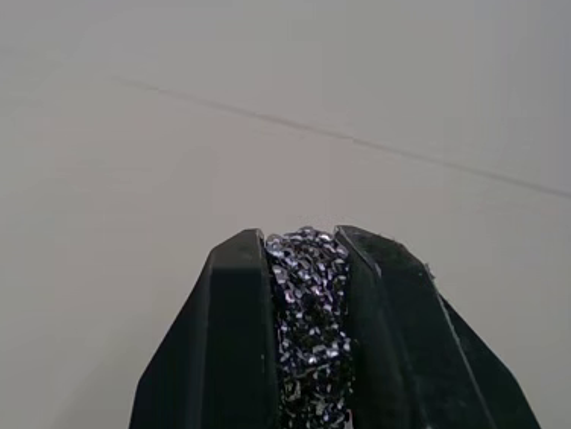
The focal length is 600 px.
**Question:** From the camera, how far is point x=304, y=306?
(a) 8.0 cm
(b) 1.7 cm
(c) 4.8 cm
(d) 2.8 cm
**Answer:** a

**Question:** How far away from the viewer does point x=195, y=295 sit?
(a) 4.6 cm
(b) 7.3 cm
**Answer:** b

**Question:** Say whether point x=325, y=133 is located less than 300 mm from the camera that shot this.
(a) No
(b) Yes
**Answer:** b

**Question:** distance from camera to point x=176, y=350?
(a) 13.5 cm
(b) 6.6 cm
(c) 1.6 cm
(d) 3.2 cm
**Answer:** b

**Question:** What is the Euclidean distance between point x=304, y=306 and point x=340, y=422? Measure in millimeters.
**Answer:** 15 mm

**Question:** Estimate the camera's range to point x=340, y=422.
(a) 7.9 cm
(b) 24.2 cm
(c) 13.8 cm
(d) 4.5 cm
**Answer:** a

